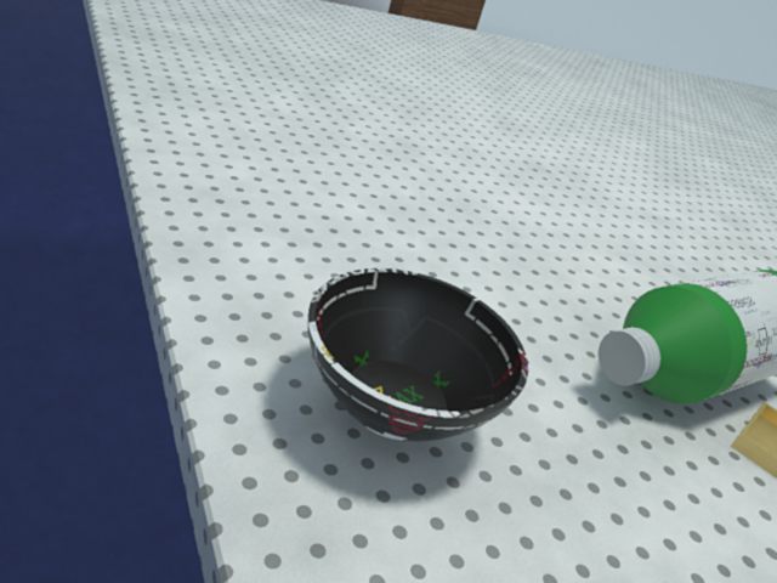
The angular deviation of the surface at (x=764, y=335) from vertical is 40 deg.
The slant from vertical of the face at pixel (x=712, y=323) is 48 deg.
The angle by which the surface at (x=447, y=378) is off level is 49 deg.
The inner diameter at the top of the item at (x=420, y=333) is 3.9 inches.
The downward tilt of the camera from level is 33 deg.
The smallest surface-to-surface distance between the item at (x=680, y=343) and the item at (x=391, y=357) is 2.7 inches.
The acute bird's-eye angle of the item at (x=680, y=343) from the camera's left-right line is 31 deg.
